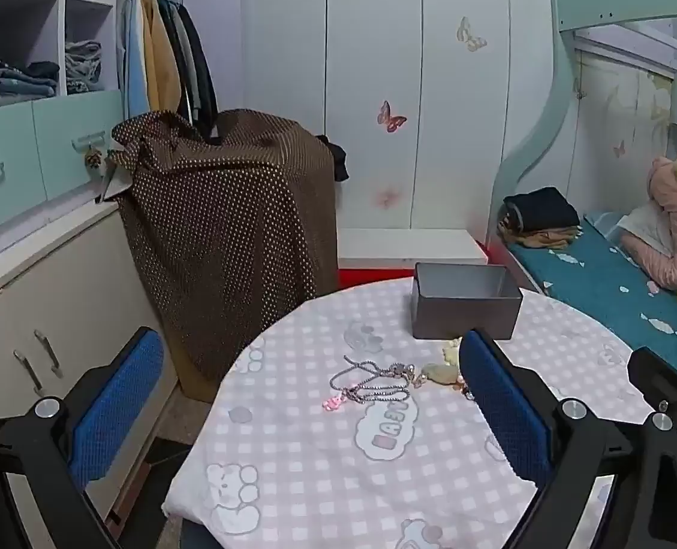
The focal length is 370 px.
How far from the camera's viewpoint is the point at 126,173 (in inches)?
31.65

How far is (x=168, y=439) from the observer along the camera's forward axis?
1054 mm

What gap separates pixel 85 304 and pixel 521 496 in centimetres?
87.3

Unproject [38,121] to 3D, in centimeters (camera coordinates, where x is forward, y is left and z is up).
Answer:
(56.0, 66.8, 31.9)

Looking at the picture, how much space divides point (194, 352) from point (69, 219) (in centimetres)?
55.9

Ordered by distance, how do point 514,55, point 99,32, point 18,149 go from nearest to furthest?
point 18,149, point 99,32, point 514,55

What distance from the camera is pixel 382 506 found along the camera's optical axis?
27.6 cm

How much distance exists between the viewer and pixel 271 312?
907 mm

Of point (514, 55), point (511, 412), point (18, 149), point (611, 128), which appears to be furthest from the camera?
point (611, 128)

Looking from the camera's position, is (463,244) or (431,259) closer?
(431,259)

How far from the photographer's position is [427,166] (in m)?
1.52

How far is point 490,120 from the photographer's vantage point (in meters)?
1.40

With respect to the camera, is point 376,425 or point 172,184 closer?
point 376,425

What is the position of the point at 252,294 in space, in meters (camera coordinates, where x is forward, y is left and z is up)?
(0.908, 0.214, -0.052)

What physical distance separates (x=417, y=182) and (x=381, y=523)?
1466mm

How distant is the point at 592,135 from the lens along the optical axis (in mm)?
1380

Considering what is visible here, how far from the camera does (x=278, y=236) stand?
840 millimetres

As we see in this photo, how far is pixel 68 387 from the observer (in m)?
0.62

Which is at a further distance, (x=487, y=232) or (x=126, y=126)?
(x=487, y=232)

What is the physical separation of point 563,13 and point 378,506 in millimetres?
1779

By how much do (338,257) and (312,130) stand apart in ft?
1.82

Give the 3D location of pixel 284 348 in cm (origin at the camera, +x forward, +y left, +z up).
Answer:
(47.0, 6.9, -9.7)

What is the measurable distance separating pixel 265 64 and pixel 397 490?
1516mm
